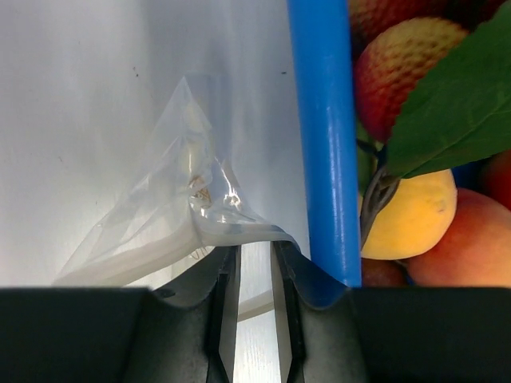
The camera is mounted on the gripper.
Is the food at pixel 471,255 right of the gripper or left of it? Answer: Right.
